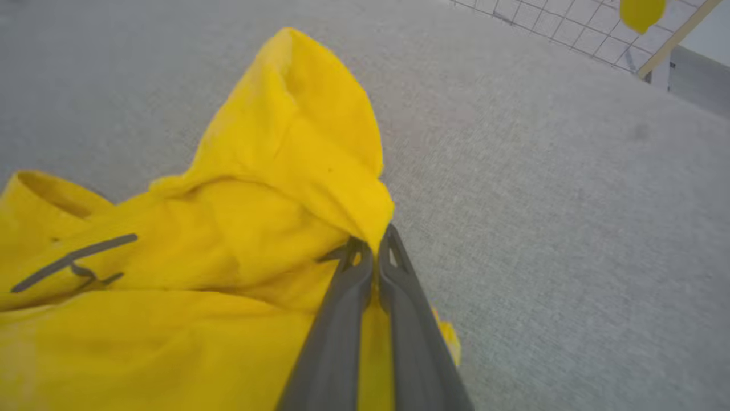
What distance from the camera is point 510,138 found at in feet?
0.566

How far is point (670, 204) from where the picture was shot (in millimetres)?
158

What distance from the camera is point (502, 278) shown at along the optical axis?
0.454 feet

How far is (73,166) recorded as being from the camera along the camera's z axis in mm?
166

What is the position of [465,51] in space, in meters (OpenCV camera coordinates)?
(0.073, -0.113, 0.207)

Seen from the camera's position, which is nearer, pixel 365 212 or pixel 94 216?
pixel 365 212

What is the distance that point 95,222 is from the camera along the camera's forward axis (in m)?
0.122

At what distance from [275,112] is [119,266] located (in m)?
0.094

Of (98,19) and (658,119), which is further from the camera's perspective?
(98,19)

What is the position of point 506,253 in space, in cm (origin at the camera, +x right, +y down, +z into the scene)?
(7.2, 2.5, 14.3)

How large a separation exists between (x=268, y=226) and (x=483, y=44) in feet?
0.684

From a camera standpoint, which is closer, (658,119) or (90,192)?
(90,192)

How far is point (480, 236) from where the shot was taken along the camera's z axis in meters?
0.147

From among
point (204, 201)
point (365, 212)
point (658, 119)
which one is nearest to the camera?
point (365, 212)

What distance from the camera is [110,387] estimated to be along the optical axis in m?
0.096

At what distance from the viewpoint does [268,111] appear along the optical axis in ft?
0.352

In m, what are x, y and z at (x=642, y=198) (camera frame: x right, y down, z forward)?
(0.160, -0.003, 0.158)

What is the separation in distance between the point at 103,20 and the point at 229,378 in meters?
0.305

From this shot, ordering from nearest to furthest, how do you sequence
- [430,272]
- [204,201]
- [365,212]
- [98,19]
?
1. [365,212]
2. [204,201]
3. [430,272]
4. [98,19]

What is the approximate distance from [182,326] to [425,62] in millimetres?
209

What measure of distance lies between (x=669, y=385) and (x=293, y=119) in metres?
0.204

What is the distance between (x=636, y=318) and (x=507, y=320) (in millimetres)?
65

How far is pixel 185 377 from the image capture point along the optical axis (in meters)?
0.098
